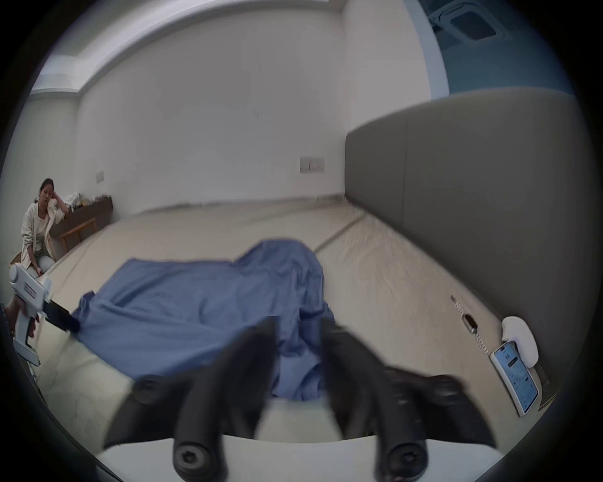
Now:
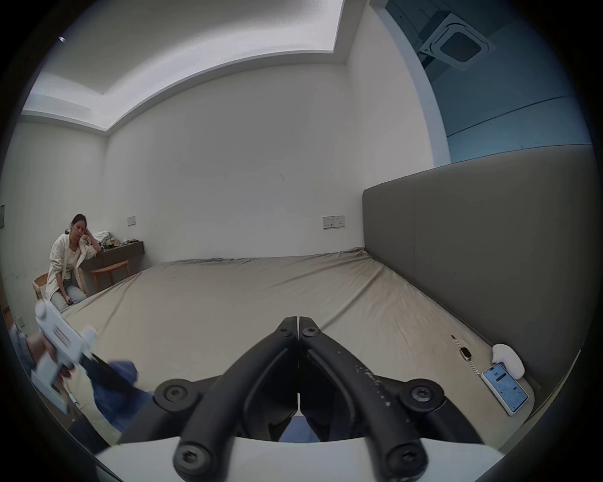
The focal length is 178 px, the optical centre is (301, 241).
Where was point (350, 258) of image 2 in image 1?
[327, 203]
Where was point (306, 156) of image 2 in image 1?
[284, 93]
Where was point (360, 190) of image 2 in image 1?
[343, 132]
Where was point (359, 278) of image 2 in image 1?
[335, 222]
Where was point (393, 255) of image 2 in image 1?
[377, 199]
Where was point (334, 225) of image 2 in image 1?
[312, 167]
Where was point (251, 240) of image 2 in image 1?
[219, 183]
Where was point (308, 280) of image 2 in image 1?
[276, 221]
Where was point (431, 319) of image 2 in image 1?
[423, 272]
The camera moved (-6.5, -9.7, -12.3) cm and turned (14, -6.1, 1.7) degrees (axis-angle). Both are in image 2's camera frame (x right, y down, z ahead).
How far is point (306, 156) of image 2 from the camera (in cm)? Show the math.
Same point in image 1: (284, 93)
Lens distortion: too large to triangulate
Estimated depth ≈ 135.1 cm
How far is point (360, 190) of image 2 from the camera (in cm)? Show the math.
Same point in image 1: (343, 132)
Lens distortion: too large to triangulate
Estimated depth ≈ 139.3 cm
